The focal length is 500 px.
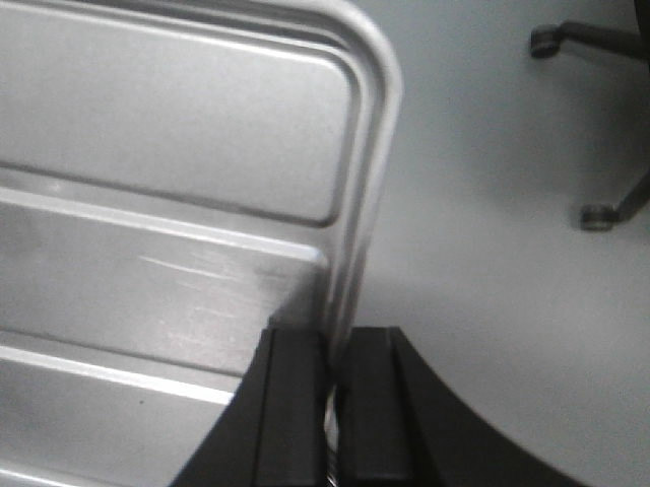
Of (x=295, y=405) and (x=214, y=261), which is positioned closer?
(x=295, y=405)

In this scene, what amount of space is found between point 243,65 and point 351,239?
0.044 meters

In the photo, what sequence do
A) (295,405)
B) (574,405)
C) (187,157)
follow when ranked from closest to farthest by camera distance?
1. (295,405)
2. (187,157)
3. (574,405)

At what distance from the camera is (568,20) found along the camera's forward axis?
3.435 ft

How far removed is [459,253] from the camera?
3.267ft

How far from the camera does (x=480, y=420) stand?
0.078 m

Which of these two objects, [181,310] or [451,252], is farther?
[451,252]

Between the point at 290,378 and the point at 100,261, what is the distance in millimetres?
58

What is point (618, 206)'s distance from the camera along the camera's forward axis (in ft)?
3.396

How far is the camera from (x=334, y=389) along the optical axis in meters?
0.107

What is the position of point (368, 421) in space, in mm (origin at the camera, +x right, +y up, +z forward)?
(7, -32, 84)

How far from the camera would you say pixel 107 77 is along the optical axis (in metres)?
0.110

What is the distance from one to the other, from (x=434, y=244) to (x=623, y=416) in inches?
19.86

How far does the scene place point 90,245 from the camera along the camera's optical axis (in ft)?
0.394

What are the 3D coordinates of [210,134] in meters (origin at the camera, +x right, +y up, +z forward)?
(-0.025, 0.020, 0.111)

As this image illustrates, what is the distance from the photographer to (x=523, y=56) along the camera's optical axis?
1059 millimetres

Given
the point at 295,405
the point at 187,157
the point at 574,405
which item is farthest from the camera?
the point at 574,405

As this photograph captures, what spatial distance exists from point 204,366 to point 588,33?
111.7 cm

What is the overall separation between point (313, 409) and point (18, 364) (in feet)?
0.306

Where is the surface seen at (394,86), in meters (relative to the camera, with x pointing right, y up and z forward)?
(0.014, 0.028, 0.101)

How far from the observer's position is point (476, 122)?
1.027 m

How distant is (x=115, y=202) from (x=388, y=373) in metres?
0.073
